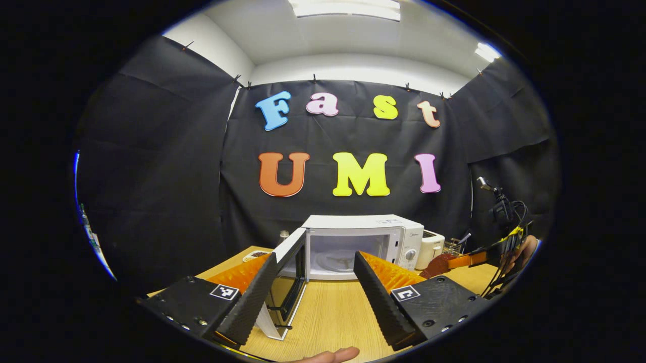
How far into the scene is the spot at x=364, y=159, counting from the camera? approx. 94.3 centimeters
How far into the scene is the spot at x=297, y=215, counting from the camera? approx. 88.0 centimeters
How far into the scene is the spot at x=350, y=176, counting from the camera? approx. 92.9 centimeters
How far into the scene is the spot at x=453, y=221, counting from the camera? approx. 75.6 centimeters
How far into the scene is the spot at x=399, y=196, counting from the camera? approx. 87.6 centimeters
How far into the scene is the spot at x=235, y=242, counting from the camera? approx. 84.5 centimeters
